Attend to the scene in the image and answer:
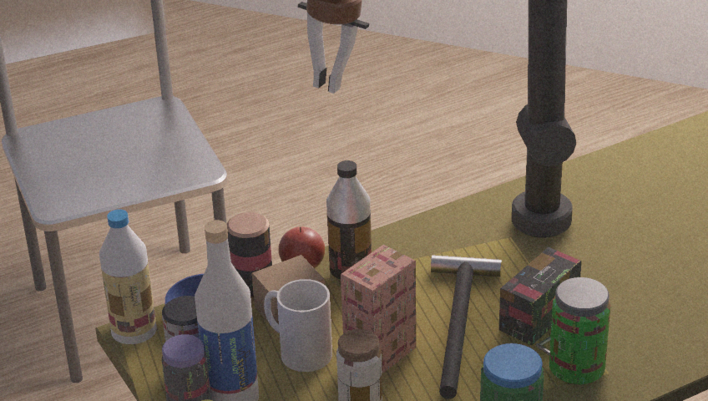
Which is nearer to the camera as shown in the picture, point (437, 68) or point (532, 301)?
point (532, 301)

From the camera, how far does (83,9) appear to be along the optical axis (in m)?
3.423

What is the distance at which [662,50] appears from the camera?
448.2 centimetres

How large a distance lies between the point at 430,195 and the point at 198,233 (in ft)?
2.093

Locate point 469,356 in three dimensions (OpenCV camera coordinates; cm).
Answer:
(17.1, 23.0, 221.4)

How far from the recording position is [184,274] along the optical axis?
3.809 meters

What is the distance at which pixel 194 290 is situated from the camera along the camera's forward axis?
92.12 inches

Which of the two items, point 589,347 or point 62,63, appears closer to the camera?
point 589,347

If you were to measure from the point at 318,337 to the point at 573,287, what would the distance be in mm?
373

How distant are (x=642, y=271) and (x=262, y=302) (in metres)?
0.604

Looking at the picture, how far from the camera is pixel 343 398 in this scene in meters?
2.097

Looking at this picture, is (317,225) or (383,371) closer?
(383,371)

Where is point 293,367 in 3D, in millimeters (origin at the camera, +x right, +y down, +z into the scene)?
(-89, 244, 2197)

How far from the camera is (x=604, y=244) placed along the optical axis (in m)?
2.433

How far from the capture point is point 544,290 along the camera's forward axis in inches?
86.89

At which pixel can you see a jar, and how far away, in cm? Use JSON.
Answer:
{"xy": [359, 367], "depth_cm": 205.1}

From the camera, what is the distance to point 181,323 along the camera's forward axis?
2.107 m

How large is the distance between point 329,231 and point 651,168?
2.097ft
